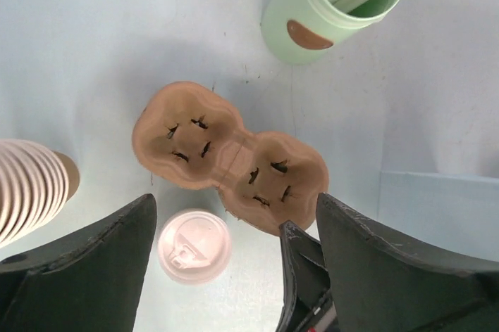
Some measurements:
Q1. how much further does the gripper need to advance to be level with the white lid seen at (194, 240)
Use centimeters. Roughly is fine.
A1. 9 cm

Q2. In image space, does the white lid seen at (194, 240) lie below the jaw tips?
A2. Yes

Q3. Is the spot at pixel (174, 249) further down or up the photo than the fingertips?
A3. Down

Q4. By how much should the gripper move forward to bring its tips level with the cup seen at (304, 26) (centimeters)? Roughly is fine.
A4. 24 cm

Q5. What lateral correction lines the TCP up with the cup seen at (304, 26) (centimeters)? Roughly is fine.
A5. Right by 7 cm

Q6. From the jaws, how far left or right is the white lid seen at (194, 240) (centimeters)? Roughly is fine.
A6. Left by 5 cm

